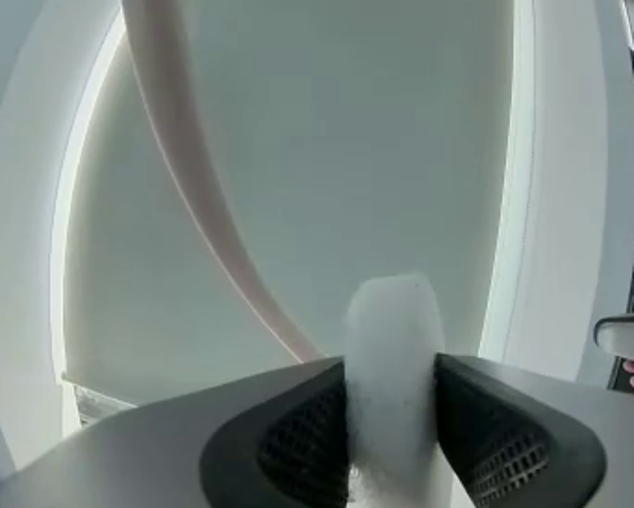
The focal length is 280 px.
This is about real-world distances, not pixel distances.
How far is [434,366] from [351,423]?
0.123ft

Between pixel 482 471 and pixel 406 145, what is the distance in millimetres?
467

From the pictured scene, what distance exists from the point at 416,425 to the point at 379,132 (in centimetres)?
44.8

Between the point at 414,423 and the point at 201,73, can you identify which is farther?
the point at 201,73

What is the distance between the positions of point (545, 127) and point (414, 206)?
0.289 meters

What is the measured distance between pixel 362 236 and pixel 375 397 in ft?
1.262

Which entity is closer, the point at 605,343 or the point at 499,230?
the point at 605,343

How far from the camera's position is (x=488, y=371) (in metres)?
0.080

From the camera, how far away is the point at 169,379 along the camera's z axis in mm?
504

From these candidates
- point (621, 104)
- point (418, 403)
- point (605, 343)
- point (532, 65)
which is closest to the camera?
point (418, 403)

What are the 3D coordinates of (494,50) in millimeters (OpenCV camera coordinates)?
(344, -427, 410)

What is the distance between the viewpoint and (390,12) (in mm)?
411

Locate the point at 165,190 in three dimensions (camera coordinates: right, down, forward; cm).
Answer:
(-25.6, -10.0, 46.2)

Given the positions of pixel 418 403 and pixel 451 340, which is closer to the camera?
pixel 418 403

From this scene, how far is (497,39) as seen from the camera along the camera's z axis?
40.6 centimetres

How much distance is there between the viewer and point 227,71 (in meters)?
0.435

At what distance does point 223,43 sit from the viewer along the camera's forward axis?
429 millimetres

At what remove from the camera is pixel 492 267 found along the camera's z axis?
1.520 ft

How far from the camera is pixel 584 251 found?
28.2 centimetres

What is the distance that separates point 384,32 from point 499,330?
0.608 m

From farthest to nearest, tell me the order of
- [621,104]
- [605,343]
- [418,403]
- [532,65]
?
[532,65] > [621,104] > [605,343] > [418,403]

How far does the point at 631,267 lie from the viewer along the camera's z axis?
254 millimetres

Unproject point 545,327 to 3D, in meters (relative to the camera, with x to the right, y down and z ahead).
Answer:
(0.351, 0.129, 0.343)
